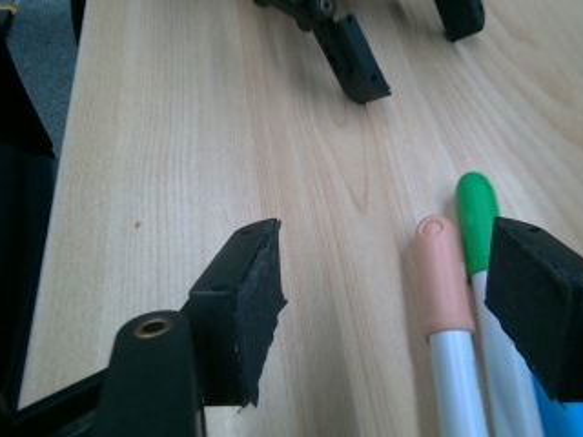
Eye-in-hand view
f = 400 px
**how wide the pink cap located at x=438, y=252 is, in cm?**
1.6 cm

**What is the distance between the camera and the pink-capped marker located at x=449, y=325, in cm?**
13.7 cm

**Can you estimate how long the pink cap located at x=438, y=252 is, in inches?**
1.8 in

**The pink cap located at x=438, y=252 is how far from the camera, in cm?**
15.0 cm

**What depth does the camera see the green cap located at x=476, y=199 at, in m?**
0.163 m

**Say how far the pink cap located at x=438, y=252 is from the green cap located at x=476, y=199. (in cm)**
3.1 cm

